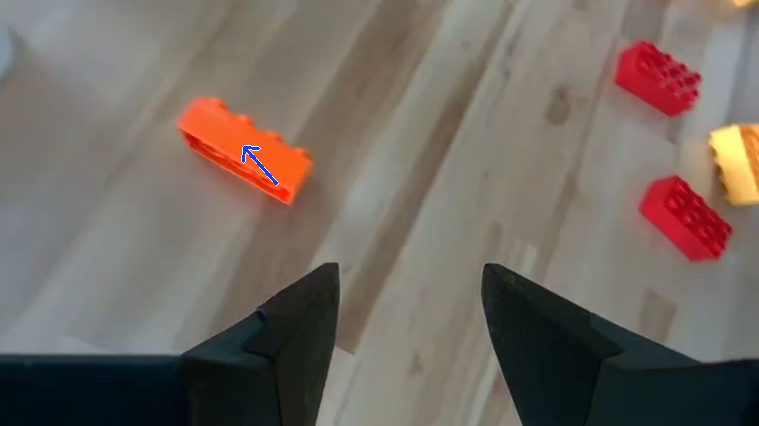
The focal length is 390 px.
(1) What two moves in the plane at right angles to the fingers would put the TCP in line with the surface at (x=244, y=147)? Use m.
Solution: left 0.078 m / up 0.023 m
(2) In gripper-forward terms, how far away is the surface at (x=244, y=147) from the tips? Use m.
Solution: 0.091 m
